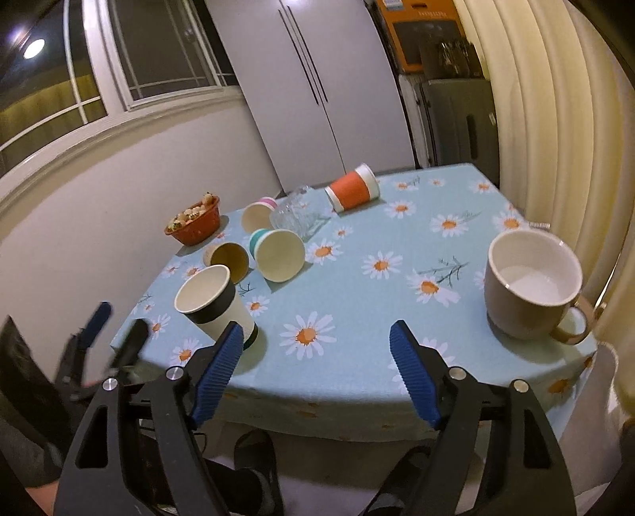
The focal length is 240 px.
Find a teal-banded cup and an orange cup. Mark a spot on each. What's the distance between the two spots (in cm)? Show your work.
Teal-banded cup: at (276, 251), depth ≈ 33.8 cm
Orange cup: at (358, 187), depth ≈ 42.9 cm
Gap across the image ≈ 18.2 cm
Depth gap = 42.9 − 33.8 = 9.1 cm
Straight-line distance = √(gap across the image² + depth gap²) = √(18.2² + 9.1²) = 20.3 cm
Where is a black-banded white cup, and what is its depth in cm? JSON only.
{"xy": [210, 309], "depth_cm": 22.7}
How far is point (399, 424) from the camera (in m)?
0.227
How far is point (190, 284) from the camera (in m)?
0.267
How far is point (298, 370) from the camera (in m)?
0.233
